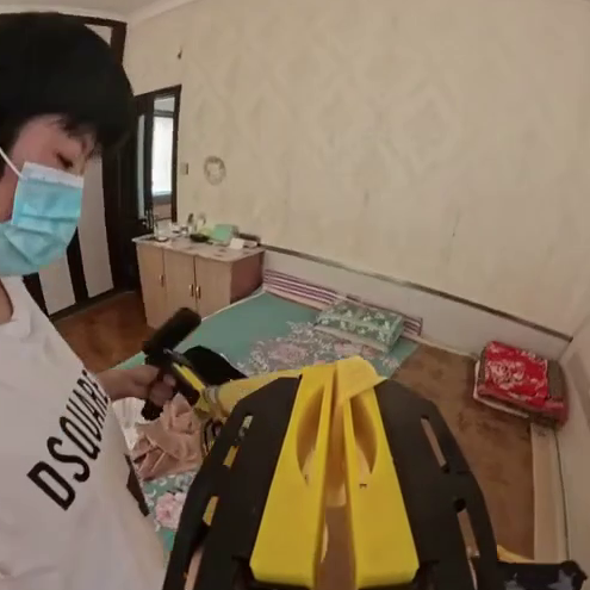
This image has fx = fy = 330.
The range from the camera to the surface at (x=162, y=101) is 3.30 m.
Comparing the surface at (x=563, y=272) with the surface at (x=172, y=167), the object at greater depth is the surface at (x=172, y=167).
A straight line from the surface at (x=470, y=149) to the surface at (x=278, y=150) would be 1.52 m long.
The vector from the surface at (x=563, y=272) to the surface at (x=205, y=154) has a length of 3.22 m.
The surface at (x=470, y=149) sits 2.02 m from the camera.
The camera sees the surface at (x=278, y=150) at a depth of 2.79 m.
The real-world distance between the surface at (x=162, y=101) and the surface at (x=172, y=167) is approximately 0.77 m.
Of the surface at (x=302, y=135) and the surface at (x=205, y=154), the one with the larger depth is the surface at (x=205, y=154).
